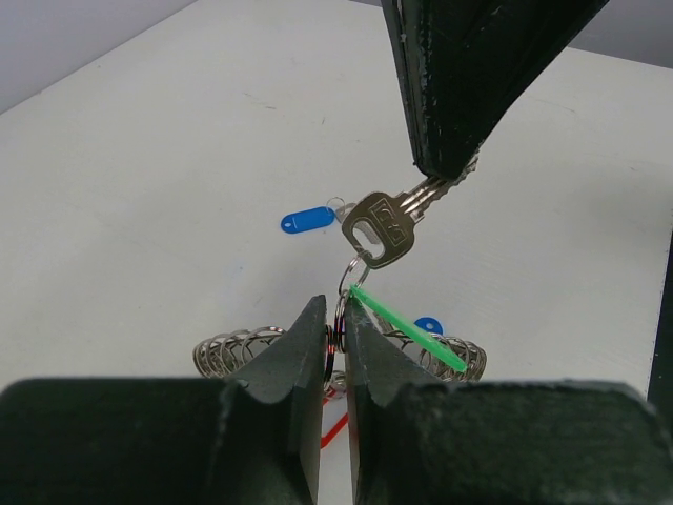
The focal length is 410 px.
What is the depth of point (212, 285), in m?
0.329
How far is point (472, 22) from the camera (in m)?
0.104
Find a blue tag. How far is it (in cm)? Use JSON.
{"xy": [308, 220], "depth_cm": 36.4}
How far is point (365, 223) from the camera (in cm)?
13.1
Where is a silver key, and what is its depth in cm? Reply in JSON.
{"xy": [381, 223], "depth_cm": 12.6}
